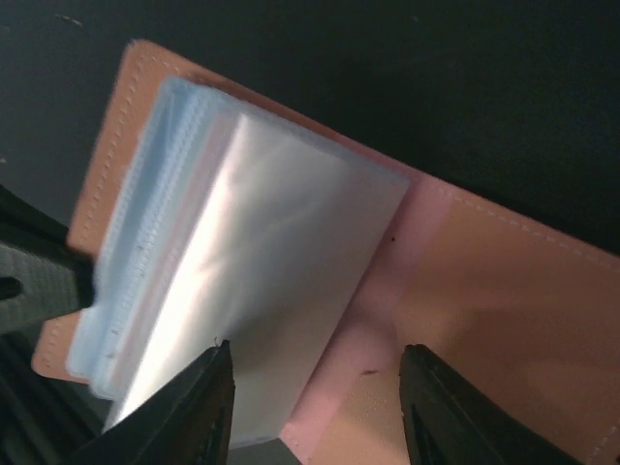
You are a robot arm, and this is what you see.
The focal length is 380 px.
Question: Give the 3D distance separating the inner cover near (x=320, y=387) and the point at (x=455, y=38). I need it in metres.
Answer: 0.116 metres.

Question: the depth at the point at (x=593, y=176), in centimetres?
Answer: 9.1 centimetres.

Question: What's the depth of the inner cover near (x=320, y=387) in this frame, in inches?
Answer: 4.9 inches.

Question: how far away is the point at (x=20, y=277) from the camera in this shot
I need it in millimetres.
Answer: 100 millimetres.

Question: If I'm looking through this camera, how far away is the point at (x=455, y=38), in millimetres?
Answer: 111 millimetres.

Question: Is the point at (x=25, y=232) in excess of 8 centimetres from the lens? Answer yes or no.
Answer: Yes.

